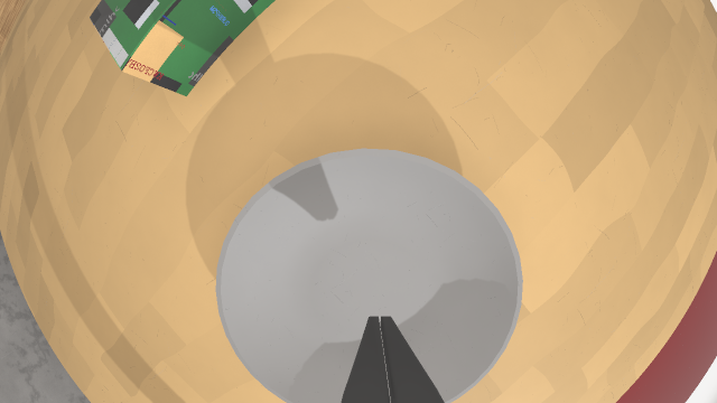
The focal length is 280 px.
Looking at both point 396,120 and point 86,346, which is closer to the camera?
point 396,120

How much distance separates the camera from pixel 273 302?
14.7cm

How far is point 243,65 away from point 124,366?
11.99 inches

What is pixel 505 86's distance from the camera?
140 mm

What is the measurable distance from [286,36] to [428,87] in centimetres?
9.0

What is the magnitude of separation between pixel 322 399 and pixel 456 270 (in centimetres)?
11.2

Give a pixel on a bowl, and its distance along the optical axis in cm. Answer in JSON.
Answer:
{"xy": [363, 264], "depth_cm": 14.9}

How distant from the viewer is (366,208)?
0.142m

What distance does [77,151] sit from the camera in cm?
15.6

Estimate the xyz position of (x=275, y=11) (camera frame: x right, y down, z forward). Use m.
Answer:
(-0.053, -0.120, 0.141)

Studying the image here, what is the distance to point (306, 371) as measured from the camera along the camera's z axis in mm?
145

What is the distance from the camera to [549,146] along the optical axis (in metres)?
0.142

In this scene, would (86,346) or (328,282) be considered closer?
(328,282)

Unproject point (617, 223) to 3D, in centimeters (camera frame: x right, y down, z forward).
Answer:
(19.6, 1.6, 14.4)

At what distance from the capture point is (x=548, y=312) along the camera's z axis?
0.152m

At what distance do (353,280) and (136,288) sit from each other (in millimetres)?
176

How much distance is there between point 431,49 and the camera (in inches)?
5.52
